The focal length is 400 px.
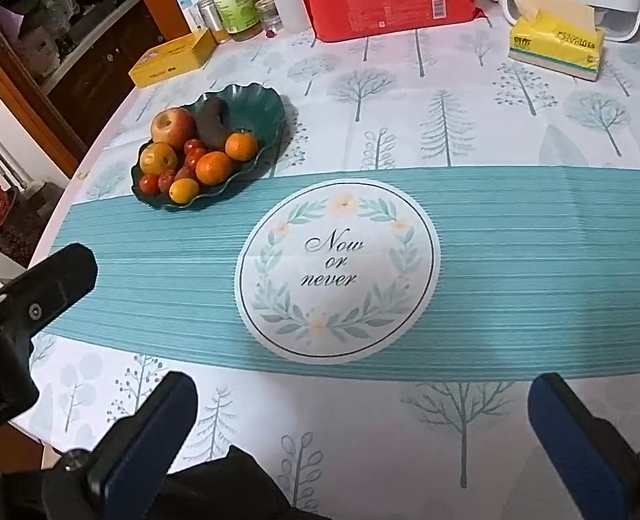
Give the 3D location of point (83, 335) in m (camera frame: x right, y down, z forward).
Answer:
(-0.305, 0.095, 0.431)

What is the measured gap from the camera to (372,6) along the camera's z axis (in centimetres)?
54.1

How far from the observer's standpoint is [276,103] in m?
0.511

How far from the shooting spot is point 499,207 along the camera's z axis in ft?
1.171

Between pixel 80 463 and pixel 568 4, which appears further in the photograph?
pixel 568 4

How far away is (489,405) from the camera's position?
270 millimetres

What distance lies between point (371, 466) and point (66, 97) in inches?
65.46

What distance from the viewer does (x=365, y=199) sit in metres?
0.408

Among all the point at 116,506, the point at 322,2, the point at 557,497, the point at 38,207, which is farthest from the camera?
the point at 38,207

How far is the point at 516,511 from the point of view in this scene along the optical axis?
0.220 meters

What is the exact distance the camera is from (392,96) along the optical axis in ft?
1.606

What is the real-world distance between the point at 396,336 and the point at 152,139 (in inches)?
19.04

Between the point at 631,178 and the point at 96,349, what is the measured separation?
25.49 inches

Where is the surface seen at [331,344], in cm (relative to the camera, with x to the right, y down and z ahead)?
(1.0, 7.3, 33.6)

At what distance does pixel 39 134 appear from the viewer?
1.131m

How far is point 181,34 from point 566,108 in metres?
0.881

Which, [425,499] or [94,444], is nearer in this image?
[425,499]
